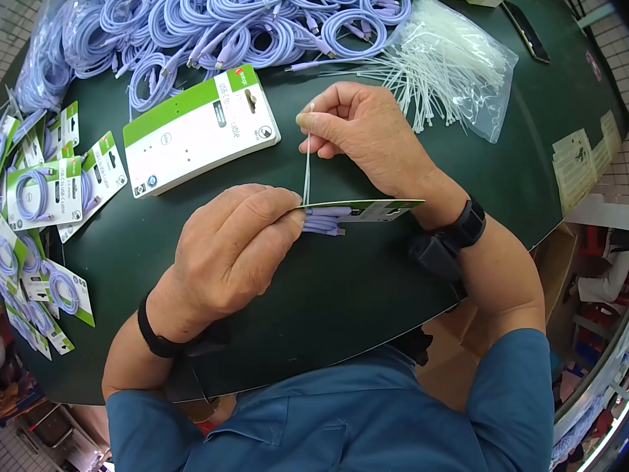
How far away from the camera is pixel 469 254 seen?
22.9cm

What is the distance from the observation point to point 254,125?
23.4 cm

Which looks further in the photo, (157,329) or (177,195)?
(177,195)

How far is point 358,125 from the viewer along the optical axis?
0.664 feet

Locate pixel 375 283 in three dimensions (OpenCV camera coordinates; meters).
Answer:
(0.074, 0.058, 0.296)

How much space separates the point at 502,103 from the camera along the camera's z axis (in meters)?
0.256

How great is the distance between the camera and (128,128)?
8.90 inches

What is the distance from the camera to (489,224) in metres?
0.223

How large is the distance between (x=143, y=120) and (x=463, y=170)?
1.333ft

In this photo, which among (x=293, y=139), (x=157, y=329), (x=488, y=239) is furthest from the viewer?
(x=293, y=139)

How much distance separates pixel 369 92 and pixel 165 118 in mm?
221

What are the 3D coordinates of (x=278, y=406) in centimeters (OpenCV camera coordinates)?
(-3.7, 19.6, 24.1)

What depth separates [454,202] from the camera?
0.202 metres

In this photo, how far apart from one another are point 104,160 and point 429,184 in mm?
419

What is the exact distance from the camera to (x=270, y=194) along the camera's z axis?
0.155 metres

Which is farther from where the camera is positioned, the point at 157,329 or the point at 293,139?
the point at 293,139

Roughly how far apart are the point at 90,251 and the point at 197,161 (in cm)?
25.5

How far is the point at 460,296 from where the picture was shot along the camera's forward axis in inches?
11.33

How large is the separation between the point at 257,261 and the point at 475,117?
33.7 centimetres

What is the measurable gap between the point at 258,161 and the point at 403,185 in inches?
6.51

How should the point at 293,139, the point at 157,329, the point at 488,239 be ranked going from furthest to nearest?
the point at 293,139 > the point at 488,239 > the point at 157,329

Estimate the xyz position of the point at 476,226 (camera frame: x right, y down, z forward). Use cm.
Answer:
(15.7, -0.8, 20.9)
